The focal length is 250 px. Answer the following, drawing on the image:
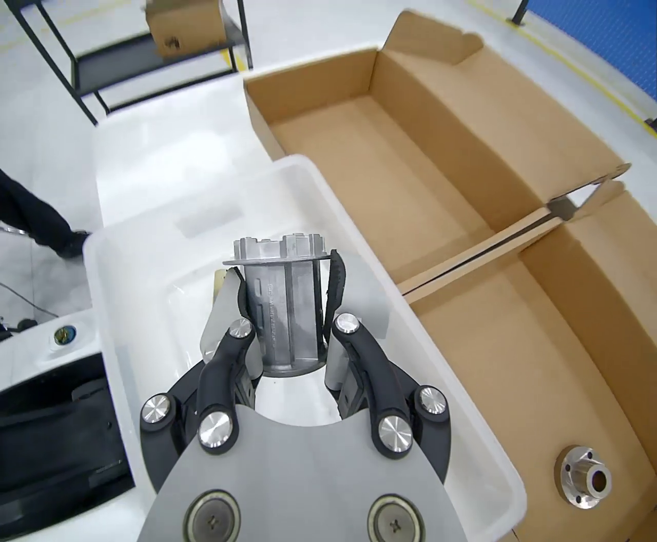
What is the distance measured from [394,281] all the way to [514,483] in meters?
0.19

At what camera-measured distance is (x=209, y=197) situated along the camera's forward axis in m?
0.21

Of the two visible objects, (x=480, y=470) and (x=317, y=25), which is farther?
(x=317, y=25)

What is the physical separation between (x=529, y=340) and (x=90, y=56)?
165.0cm

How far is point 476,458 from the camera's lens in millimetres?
149

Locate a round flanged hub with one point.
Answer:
(582, 478)

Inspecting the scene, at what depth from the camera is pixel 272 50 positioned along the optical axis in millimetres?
1650

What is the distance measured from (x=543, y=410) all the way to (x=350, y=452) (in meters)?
0.30

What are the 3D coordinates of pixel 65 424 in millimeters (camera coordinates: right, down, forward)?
(-537, 348, 492)

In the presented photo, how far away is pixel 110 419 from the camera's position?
0.53m

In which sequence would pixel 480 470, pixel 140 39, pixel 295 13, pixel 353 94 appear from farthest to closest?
1. pixel 295 13
2. pixel 140 39
3. pixel 353 94
4. pixel 480 470

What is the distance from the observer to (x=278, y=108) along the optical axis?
0.34 meters

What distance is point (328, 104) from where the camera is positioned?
0.38 metres

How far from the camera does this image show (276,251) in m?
0.11

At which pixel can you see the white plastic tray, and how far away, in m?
[129, 240], 0.204 m

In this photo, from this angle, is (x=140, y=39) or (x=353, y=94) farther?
(x=140, y=39)

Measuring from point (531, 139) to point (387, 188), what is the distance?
24.7 cm

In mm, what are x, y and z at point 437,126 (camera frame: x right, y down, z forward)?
(165, -184, 318)

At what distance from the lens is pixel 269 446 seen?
0.185ft
